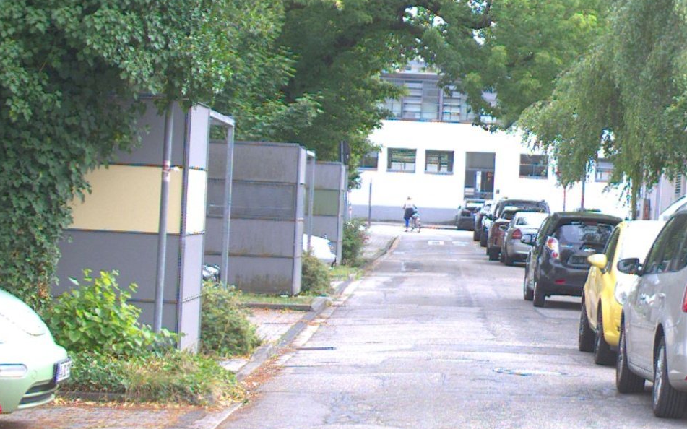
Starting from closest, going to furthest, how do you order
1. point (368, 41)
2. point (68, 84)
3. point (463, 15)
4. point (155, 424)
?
point (155, 424)
point (68, 84)
point (463, 15)
point (368, 41)

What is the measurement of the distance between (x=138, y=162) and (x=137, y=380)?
8.99 feet

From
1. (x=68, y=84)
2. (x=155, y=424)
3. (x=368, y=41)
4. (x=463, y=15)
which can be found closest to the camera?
(x=155, y=424)

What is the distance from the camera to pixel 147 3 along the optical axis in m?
18.0

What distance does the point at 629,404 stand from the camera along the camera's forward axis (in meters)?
19.9

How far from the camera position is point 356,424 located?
1753cm

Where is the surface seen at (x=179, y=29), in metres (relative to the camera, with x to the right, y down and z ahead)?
(-1.20, -1.35, 18.33)

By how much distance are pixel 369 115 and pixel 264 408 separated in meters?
43.9

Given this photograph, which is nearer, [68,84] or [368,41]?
[68,84]

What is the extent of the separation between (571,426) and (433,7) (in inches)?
1739

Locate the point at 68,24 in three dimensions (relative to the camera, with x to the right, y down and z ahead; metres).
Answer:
(-1.96, -1.35, 17.81)

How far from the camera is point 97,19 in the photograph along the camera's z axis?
17.9 m

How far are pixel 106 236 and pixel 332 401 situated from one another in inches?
91.4

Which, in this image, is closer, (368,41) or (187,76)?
(187,76)

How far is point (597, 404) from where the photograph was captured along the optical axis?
19.7 meters

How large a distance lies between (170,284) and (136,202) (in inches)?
27.8

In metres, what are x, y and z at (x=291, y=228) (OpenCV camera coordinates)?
(-0.77, 0.21, 36.66)

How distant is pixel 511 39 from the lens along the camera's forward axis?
6249cm

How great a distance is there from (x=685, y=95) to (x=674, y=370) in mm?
16866

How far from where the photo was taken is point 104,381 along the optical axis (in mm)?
17840

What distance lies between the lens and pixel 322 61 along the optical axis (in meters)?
61.7

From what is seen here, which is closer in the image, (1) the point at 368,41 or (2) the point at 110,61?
(2) the point at 110,61

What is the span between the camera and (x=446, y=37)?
55.4 metres
